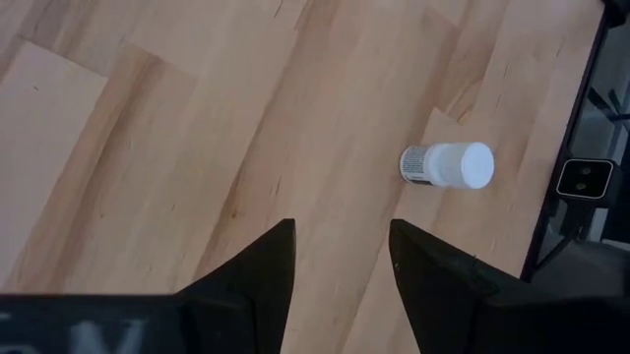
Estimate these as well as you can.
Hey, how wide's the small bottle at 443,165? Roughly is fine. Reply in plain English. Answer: About 3 cm across.
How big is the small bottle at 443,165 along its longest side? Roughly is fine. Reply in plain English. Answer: It measures roughly 7 cm.
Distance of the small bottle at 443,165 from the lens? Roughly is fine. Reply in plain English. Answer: Somewhere near 24 cm.
